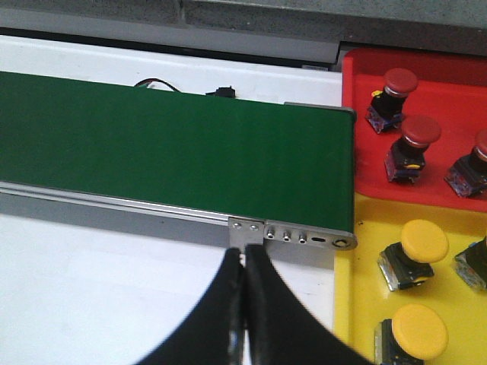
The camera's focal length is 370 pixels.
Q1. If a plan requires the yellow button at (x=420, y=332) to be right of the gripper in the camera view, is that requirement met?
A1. yes

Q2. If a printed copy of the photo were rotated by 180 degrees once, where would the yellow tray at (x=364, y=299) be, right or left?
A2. left

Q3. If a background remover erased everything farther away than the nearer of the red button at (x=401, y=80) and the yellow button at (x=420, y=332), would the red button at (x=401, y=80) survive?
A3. no

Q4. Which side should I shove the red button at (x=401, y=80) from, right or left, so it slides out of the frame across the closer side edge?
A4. left

